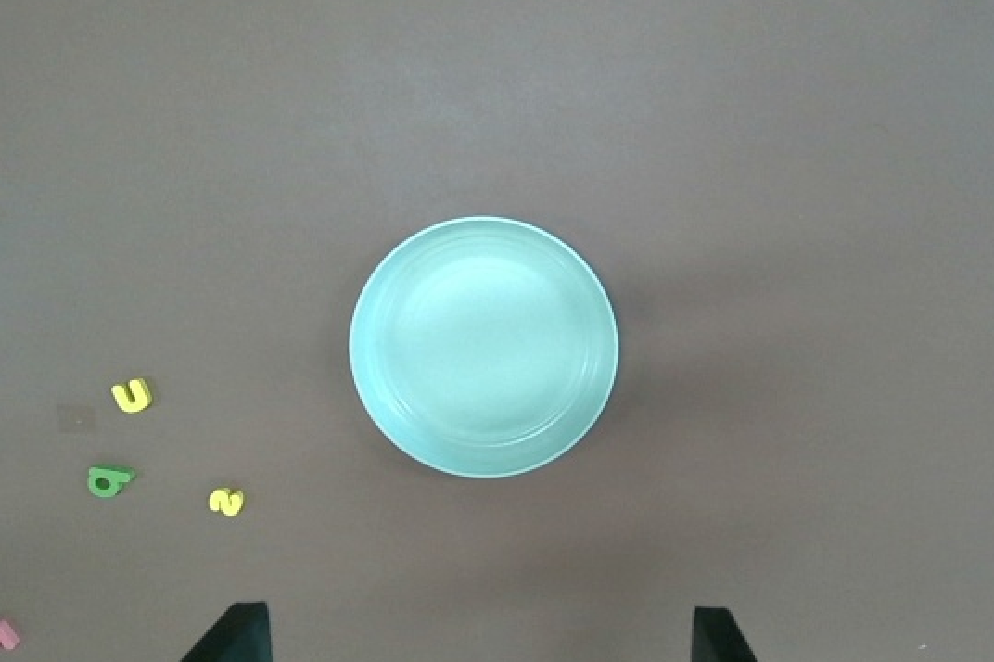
How much up or down, in end-effector terms, separates the jaws' aim from the blue plate located at 484,334, in cm?
Answer: Up by 3.7 centimetres.
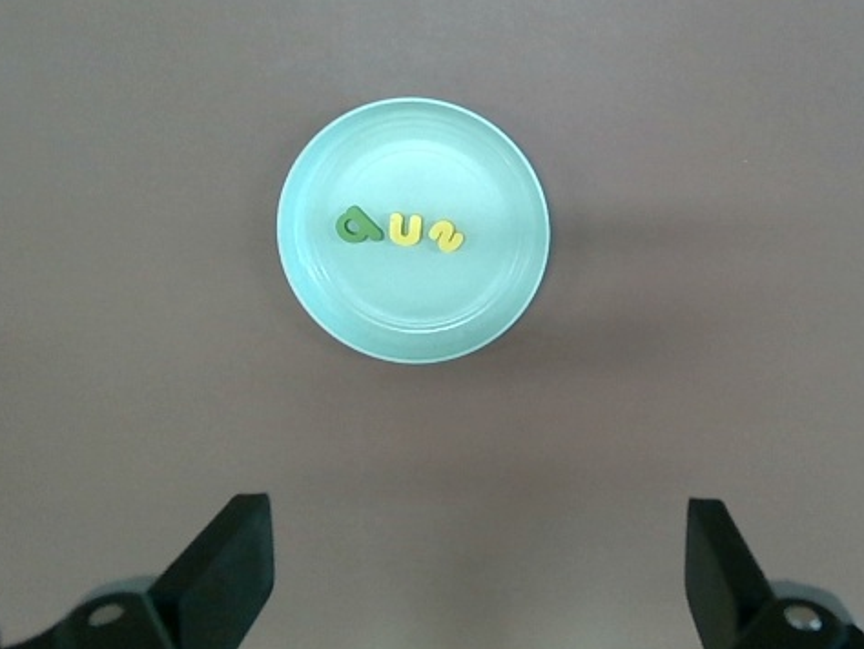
How much up or down, in end-effector terms, separates the jaws' aim from the blue plate located at 412,212, in cm?
Answer: Up by 5.2 centimetres.
